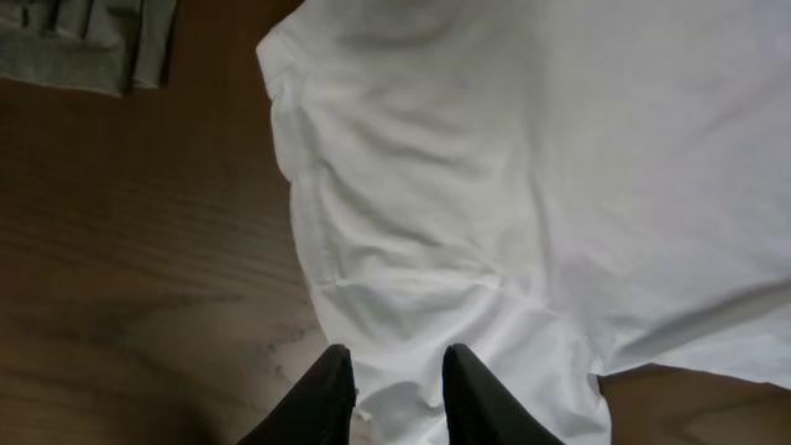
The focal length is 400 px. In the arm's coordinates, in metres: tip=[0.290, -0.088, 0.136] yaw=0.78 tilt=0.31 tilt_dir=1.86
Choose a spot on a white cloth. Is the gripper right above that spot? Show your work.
White cloth: pixel (534, 146)
Going straight down, the gripper lands at: (360, 236)
Offset right in the picture ~ 0.104 m
Offset up in the picture ~ 0.052 m
Picture right, in the arm's axes = (cos(yaw), sin(yaw)) = (cos(0.78), sin(0.78)) = (0.711, 0.703)
Picture up, in the arm's axes = (-sin(yaw), cos(yaw)) = (-0.703, 0.711)
Move = offset right * picture right + offset up * picture up = 0.104 * (0.711, 0.703) + 0.052 * (-0.703, 0.711) = (0.037, 0.110) m
Goal = tip + move = (0.290, -0.088) + (0.037, 0.110) = (0.327, 0.022) m
Distance to move = sqrt(0.037**2 + 0.110**2) = 0.116 m
Lined up (within 0.02 m)? 0.116 >= 0.02, so no
